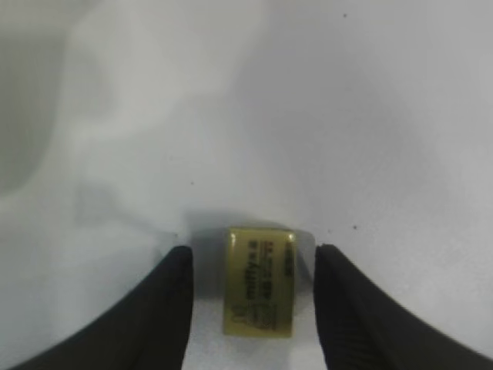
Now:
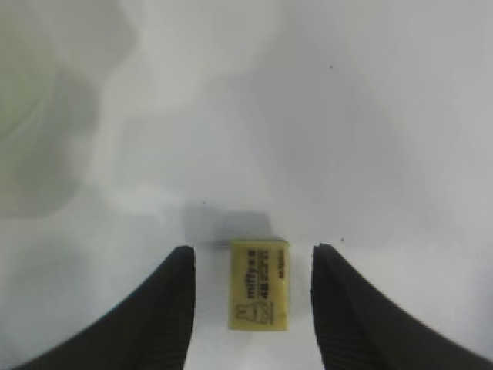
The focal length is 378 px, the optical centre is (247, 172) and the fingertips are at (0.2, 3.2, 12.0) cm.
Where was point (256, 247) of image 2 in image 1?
[259, 237]
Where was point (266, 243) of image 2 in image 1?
[271, 233]
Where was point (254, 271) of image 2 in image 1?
[255, 266]
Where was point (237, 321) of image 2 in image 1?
[234, 325]
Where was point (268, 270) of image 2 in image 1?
[272, 265]
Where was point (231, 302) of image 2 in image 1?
[227, 303]
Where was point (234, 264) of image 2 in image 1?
[232, 258]
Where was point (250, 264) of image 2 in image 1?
[251, 258]
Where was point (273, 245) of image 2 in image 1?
[278, 236]
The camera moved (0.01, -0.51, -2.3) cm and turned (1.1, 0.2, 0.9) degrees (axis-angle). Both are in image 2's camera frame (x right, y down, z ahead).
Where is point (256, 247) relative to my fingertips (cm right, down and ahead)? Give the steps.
Match in image 1: (259, 237)
Lens distortion: small
With the camera's turn undone = (259, 237) rotated by (-1.1, -0.2, -0.9) degrees = (259, 244)
Parallax in x = 259 − 256 = 3 px, too small to triangulate
Estimated depth ≈ 13.8 cm
Right of the camera = (x − centre x) × depth / focal length = (256 − 247) × 13.8 / 378 = 0.3 cm
Down from the camera = (y − centre y) × depth / focal length = (247 − 172) × 13.8 / 378 = 2.7 cm
Offset = (right, down, depth) − fingertips = (0.3, 2.7, 13.8) − (0.2, 3.2, 12.0) = (0.1, -0.5, 1.8) cm
If I closed now, would that point be between the fingertips? no
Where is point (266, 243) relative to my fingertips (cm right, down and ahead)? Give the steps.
Match in image 1: (271, 233)
Lens distortion: small
With the camera's turn undone = (271, 233) rotated by (-1.1, -0.2, -0.9) degrees = (271, 240)
Parallax in x = 271 − 266 = 5 px, too small to triangulate
Estimated depth ≈ 13.8 cm
Right of the camera = (x − centre x) × depth / focal length = (266 − 247) × 13.8 / 378 = 0.7 cm
Down from the camera = (y − centre y) × depth / focal length = (243 − 172) × 13.8 / 378 = 2.6 cm
Offset = (right, down, depth) − fingertips = (0.7, 2.6, 13.8) − (0.2, 3.2, 12.0) = (0.5, -0.6, 1.8) cm
If I closed now, would that point be between the fingertips? no
